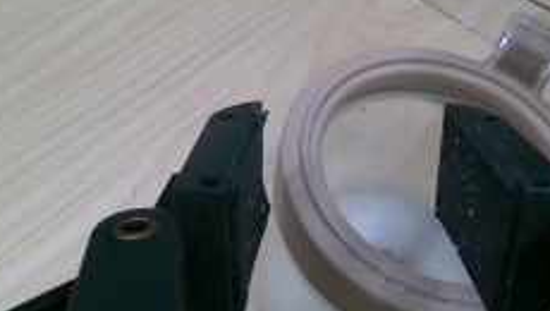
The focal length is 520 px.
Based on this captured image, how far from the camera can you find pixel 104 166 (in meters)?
0.224

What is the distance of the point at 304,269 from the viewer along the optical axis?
11.7cm

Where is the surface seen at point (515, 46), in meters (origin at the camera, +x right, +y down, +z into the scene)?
(0.071, -0.032, 0.147)

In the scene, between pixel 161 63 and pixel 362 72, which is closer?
pixel 362 72

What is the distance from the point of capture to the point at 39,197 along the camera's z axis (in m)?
0.213

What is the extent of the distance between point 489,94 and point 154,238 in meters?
0.102

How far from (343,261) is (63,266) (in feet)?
0.426

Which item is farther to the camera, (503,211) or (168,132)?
(168,132)

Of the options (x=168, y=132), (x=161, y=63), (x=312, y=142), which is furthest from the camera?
(x=161, y=63)

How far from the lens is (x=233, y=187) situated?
0.263 ft

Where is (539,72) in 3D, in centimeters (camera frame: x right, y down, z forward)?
(7.7, -2.4, 14.5)

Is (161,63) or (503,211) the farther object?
(161,63)

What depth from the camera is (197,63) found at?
26.4cm

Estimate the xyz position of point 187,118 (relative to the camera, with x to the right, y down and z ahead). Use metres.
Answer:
(-0.040, -0.017, 0.242)

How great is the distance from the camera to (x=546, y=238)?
75 millimetres

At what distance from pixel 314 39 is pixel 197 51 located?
6.3 centimetres

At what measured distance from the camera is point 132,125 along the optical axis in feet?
0.780

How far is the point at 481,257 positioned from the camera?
87 mm

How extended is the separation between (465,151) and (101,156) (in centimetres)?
17.1

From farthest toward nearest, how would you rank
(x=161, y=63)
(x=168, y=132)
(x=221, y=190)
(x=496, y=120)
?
(x=161, y=63), (x=168, y=132), (x=496, y=120), (x=221, y=190)

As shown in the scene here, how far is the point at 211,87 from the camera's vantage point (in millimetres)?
255

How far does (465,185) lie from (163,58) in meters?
0.200

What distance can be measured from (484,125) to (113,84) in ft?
0.640
